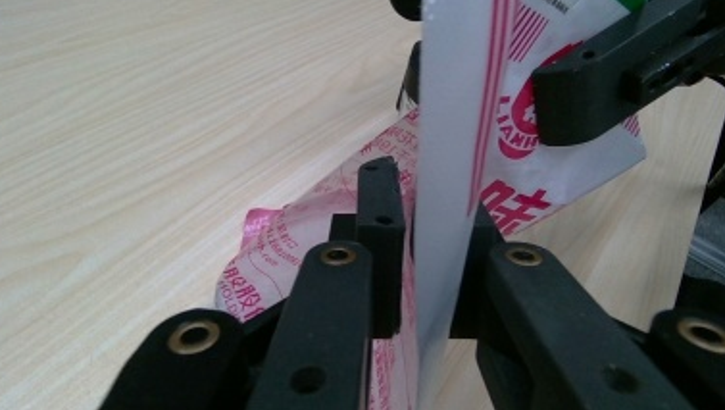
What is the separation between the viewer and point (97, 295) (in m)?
0.19

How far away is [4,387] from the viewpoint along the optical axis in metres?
0.16

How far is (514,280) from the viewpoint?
6.6 cm

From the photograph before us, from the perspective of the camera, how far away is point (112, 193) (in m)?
0.23

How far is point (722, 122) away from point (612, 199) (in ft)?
0.60

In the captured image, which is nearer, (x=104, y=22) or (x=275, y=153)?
(x=275, y=153)

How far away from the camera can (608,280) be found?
0.22m

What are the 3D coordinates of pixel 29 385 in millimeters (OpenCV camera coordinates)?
(-125, 68, 163)

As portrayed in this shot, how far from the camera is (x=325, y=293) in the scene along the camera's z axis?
0.213 ft

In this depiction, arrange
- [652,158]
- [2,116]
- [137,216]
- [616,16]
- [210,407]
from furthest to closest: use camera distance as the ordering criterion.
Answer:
1. [652,158]
2. [2,116]
3. [137,216]
4. [616,16]
5. [210,407]

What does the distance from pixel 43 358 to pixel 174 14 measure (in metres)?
0.30

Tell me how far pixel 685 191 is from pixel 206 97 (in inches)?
13.44

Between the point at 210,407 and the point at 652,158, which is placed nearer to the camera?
the point at 210,407

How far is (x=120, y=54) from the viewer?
31.6 cm

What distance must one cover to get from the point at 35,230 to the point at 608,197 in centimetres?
32.8

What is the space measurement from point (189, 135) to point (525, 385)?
0.25 meters

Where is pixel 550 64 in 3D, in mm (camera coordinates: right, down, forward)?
(53, -40, 114)

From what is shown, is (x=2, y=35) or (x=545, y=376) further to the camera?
(x=2, y=35)

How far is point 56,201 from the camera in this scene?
221 mm

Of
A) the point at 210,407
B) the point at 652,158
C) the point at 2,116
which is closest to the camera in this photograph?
the point at 210,407

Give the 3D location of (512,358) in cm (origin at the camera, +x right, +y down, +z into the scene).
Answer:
(2.4, 2.5, 6.7)

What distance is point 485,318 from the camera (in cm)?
7.4
